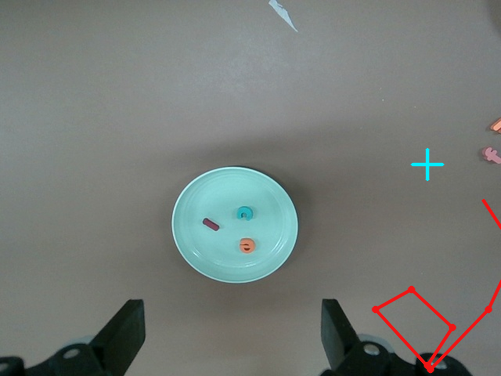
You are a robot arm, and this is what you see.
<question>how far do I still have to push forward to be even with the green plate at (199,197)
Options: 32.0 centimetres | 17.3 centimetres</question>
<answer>32.0 centimetres</answer>
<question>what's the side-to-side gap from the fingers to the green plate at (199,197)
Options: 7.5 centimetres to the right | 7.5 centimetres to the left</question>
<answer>7.5 centimetres to the left</answer>
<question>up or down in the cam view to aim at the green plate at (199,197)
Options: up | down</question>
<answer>up</answer>
